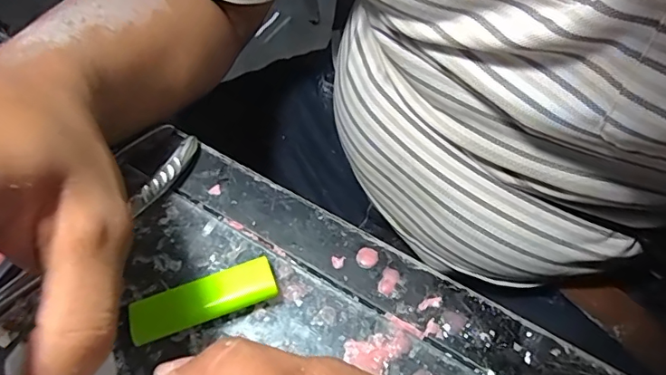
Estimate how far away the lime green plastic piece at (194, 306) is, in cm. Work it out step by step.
Edge pixels: (129, 328), (274, 275)
Physical size ≈ 7.4 cm
Size in pixels = √((274 − 129)² + (328 − 275)²) = 154 px
Focal length ≈ 510 px
Depth = focal length × physical size ÷ size in pixels = 510 × 7.4 ÷ 154 = 24.5 cm
